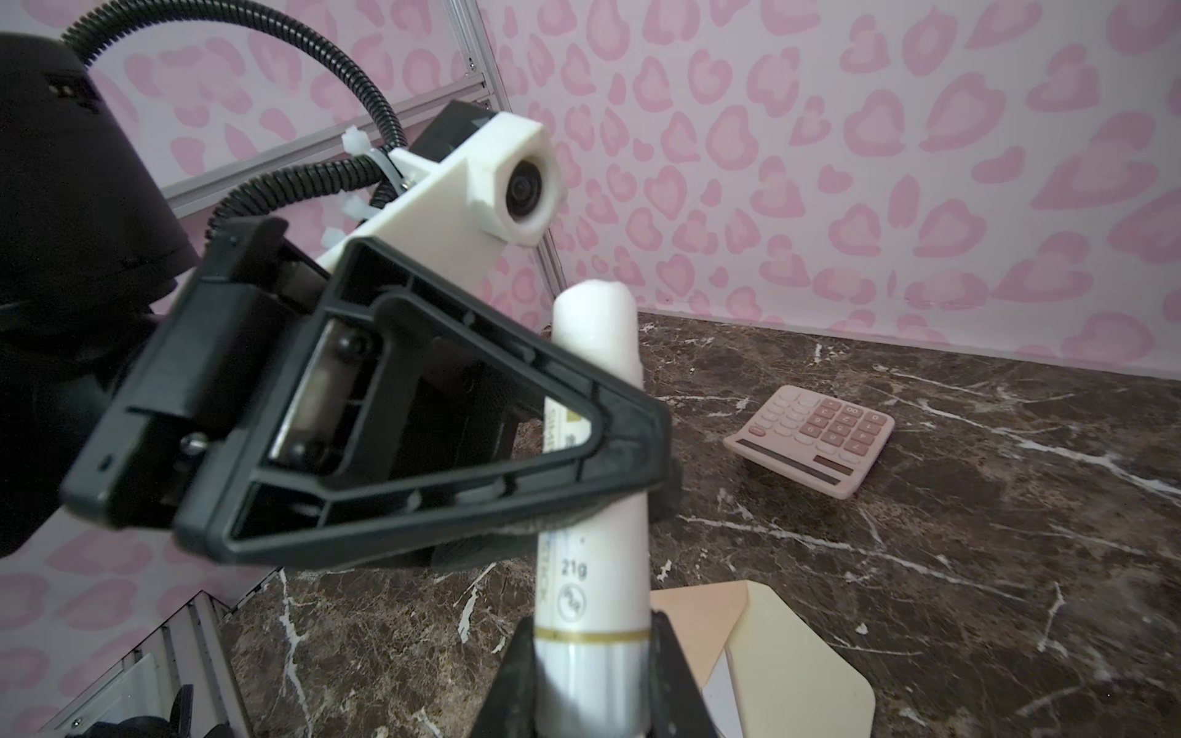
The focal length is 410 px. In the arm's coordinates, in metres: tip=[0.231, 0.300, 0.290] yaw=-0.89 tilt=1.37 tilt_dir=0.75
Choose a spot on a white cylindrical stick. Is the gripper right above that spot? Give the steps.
White cylindrical stick: pixel (592, 621)
Spot straight below the gripper: (582, 606)
Offset right in the picture ≈ 0.007 m
Offset up in the picture ≈ -0.009 m
Picture right, in the arm's axes = (cos(yaw), sin(yaw)) = (cos(-0.89), sin(-0.89)) = (0.629, -0.777)
Picture up, in the arm's axes = (-sin(yaw), cos(yaw)) = (0.777, 0.629)
Move = offset right × picture right + offset up × picture up = 0.007 × (0.629, -0.777) + (-0.009) × (0.777, 0.629) = (-0.003, -0.011) m
Goal = tip + move = (0.231, 0.300) + (-0.003, -0.011) = (0.228, 0.289) m
Distance to move = √((-0.003)² + (-0.011)²) = 0.011 m
Lined up (within 0.02 m)? 0.011 < 0.02, so yes
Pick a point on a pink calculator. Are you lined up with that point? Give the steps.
Pink calculator: pixel (814, 436)
Spot straight below the gripper: (582, 606)
Offset right in the picture ≈ 0.162 m
Offset up in the picture ≈ 0.248 m
Picture right, in the arm's axes = (cos(yaw), sin(yaw)) = (cos(-0.89), sin(-0.89)) = (0.629, -0.777)
Picture up, in the arm's axes = (-sin(yaw), cos(yaw)) = (0.777, 0.629)
Move = offset right × picture right + offset up × picture up = 0.162 × (0.629, -0.777) + 0.248 × (0.777, 0.629) = (0.295, 0.030) m
Goal = tip + move = (0.231, 0.300) + (0.295, 0.030) = (0.526, 0.330) m
Distance to move = √(0.295² + 0.030²) = 0.297 m
Lined up (within 0.02 m)? 0.297 ≥ 0.02, so no
